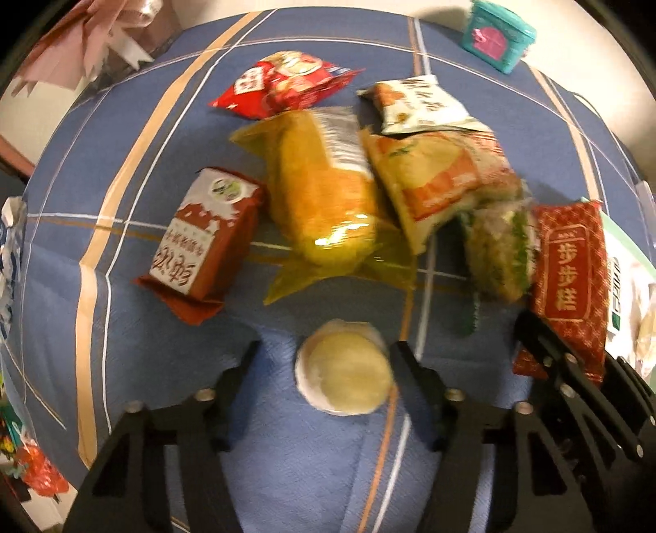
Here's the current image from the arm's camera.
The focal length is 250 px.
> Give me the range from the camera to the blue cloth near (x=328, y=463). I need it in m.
0.110
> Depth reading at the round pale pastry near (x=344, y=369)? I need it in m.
0.086
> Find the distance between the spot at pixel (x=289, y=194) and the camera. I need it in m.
0.093
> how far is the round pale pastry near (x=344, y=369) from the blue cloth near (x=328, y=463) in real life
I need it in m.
0.071
